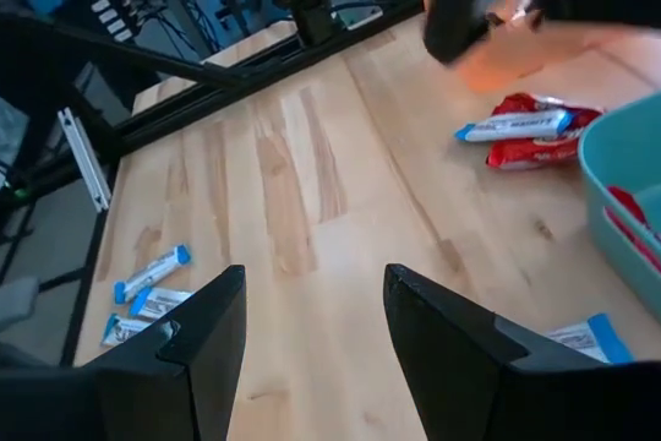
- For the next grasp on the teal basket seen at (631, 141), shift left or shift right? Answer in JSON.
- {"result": "right"}
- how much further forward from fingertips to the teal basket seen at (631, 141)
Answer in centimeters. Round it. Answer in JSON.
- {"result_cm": 15}
